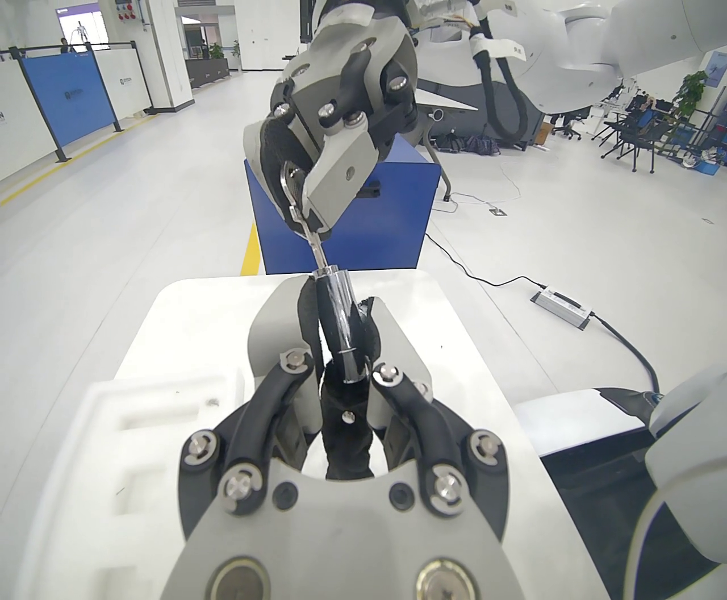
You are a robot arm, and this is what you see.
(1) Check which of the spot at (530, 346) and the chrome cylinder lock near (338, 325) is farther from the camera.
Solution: spot at (530, 346)
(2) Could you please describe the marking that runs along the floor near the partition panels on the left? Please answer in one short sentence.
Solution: It is a yellow line on the floor.
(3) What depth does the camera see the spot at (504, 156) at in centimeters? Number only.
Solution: 383.3
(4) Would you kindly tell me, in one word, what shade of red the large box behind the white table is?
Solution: Blue
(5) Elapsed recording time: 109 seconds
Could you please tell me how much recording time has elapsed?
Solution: 109 seconds
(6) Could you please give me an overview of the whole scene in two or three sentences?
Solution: A robotic gripper in the foreground holds a shiny metal cylinder above a white table, while another gripper brings a slim metal piece to its top. Behind them is a large, bright indoor space with a pale floor and partition panels. Chairs, desks and a green plant can be seen in the background on the right.
